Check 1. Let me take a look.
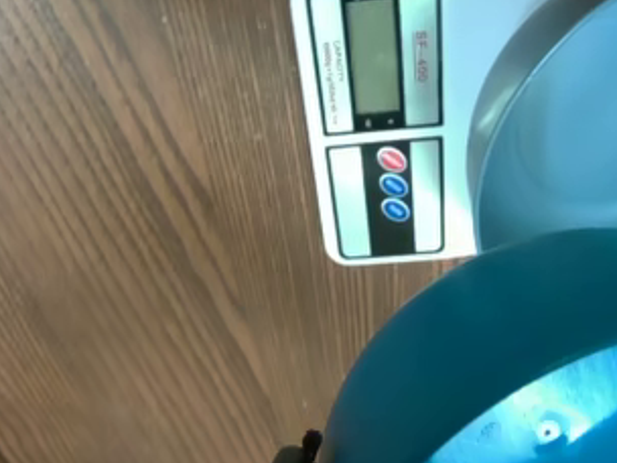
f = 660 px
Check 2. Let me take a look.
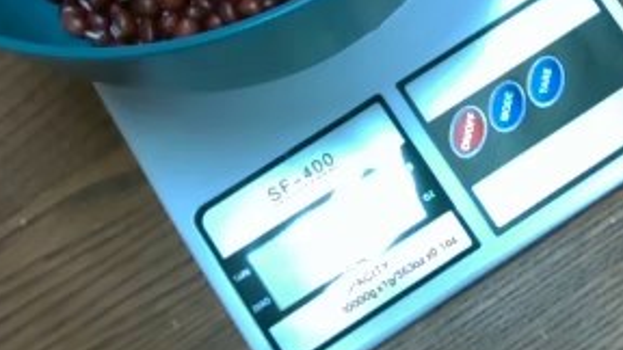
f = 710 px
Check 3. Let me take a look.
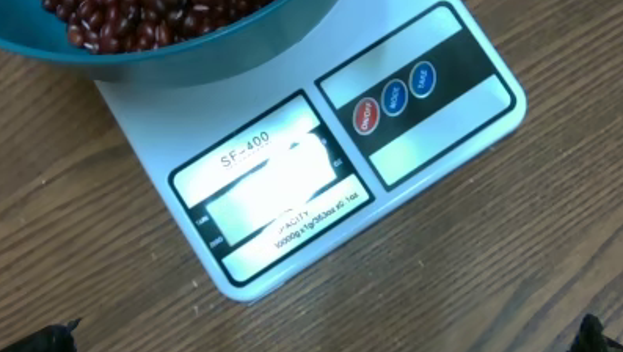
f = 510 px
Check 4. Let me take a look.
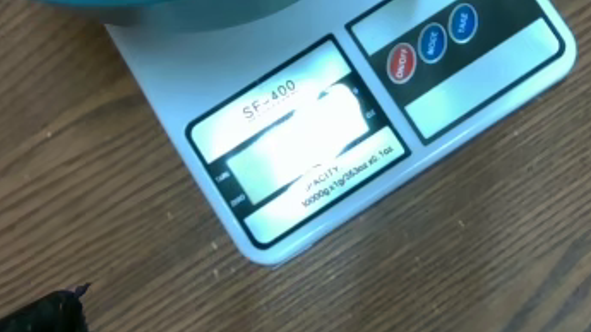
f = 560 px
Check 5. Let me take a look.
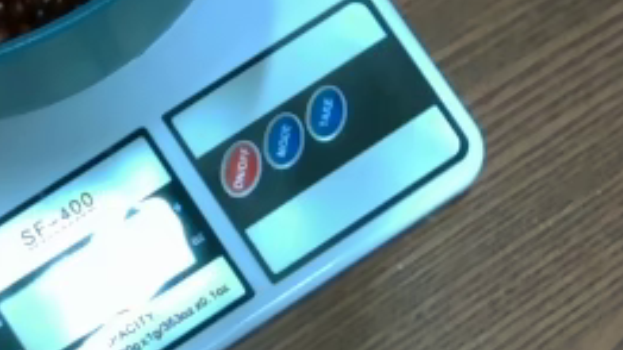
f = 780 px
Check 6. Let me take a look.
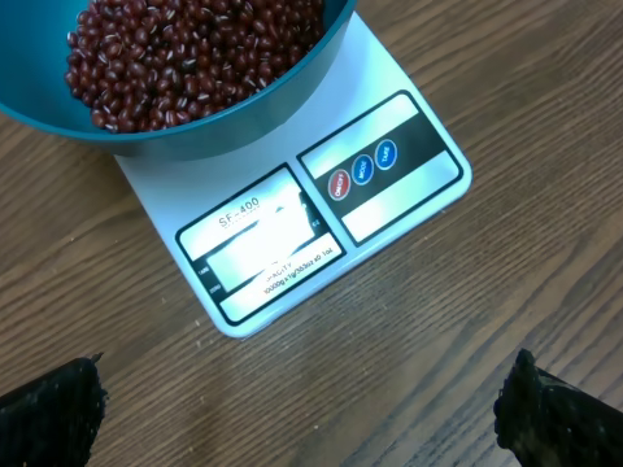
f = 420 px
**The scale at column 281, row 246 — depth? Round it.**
8 inches.

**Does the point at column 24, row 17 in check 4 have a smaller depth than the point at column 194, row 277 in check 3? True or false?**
False.

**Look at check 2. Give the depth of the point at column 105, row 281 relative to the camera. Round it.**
9 inches.

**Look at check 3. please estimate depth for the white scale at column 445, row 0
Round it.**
9 inches.

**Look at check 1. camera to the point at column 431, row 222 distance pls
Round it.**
13 inches.

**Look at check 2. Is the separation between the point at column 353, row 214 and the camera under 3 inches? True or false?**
False.

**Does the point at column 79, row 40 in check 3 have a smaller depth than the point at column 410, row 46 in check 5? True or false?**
True.

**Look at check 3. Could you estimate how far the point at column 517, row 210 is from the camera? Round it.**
9 inches.

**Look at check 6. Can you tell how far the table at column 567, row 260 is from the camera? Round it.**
9 inches.

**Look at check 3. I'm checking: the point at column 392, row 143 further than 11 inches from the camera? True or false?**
False.

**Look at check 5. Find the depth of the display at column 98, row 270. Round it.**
8 inches.

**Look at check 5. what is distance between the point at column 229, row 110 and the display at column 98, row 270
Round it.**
2 inches.

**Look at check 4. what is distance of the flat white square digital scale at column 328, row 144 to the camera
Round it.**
8 inches.

